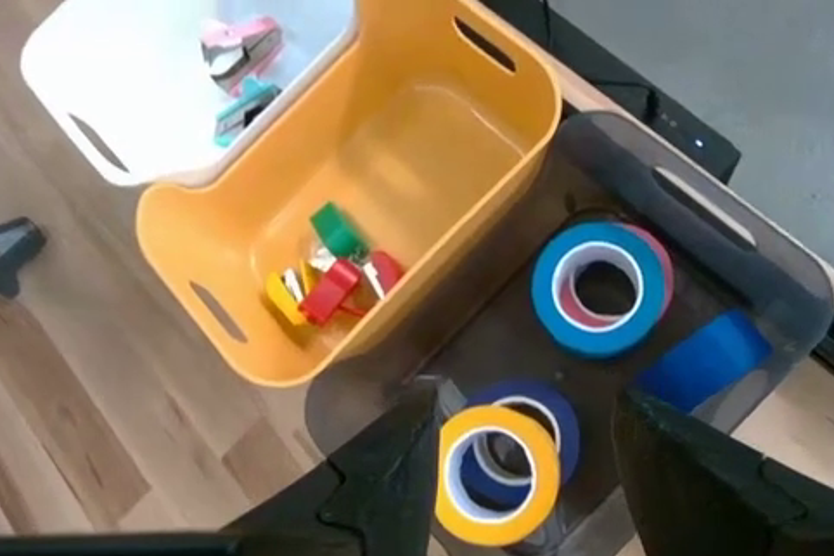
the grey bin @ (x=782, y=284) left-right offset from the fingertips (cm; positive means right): 12.0
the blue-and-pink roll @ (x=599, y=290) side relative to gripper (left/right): right
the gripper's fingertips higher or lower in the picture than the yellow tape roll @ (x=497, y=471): higher
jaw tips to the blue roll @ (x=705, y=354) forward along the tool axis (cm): 11.8
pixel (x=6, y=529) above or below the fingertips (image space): below
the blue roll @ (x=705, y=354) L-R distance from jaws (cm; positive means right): 8.3
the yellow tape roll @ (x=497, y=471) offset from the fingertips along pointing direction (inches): 5.3
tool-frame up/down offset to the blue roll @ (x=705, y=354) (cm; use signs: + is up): -4.4
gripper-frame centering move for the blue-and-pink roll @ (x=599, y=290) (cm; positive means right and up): 5.2, -3.9
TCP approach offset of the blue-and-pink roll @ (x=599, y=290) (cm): 18.7
